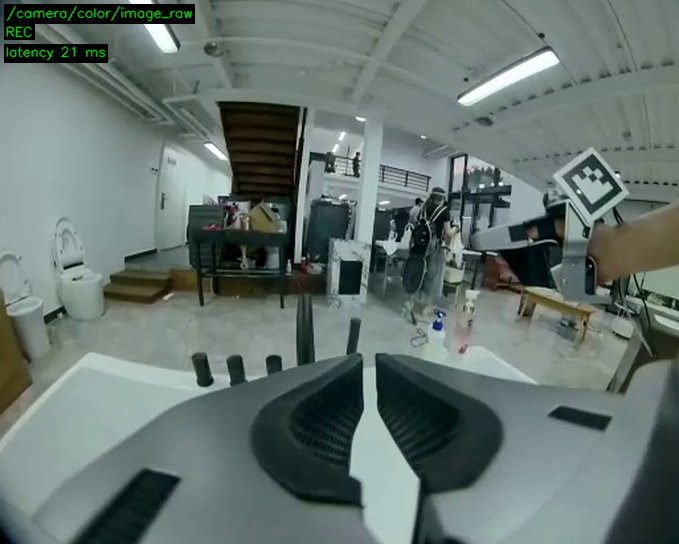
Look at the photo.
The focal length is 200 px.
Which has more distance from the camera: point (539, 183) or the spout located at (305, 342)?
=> point (539, 183)
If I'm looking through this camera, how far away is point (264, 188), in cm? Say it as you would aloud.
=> four hundred centimetres
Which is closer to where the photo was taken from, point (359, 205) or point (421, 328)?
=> point (421, 328)
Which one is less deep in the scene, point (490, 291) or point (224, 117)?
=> point (224, 117)
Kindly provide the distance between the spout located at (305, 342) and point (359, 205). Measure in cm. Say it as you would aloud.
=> two hundred fifty-eight centimetres
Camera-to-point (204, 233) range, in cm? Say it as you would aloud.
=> one hundred eighty-eight centimetres
